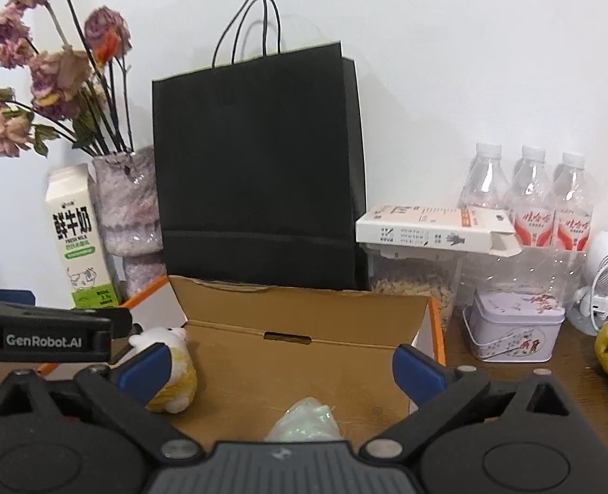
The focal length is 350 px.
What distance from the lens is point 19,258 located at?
77.1 cm

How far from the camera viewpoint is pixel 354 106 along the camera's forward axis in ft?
1.143

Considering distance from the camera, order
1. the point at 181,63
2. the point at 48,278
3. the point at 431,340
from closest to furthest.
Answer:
the point at 431,340 < the point at 181,63 < the point at 48,278

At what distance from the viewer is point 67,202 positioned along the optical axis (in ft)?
1.360

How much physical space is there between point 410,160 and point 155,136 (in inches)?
12.83

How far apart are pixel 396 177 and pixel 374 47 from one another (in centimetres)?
17.5

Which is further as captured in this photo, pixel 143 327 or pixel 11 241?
pixel 11 241

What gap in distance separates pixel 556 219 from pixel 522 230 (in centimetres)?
5.4

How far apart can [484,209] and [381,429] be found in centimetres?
25.9

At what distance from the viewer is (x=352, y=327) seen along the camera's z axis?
14.93 inches

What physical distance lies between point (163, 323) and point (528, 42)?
1.958 ft

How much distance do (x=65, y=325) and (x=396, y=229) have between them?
0.280 meters

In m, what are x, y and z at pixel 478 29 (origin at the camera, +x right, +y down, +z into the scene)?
(0.225, -0.278, 0.339)

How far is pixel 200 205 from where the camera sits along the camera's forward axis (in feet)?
1.337

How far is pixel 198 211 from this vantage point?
412mm

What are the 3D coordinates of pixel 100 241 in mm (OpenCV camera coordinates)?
(-300, -11, 451)

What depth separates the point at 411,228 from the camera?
1.036ft

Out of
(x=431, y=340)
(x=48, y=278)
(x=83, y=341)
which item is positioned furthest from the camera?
(x=48, y=278)

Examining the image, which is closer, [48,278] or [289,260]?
[289,260]

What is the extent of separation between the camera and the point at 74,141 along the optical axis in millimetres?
412

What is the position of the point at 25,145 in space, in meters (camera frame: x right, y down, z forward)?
(-0.400, -0.155, 0.370)

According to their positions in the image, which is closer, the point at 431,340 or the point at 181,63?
the point at 431,340

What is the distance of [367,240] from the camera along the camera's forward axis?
336 mm
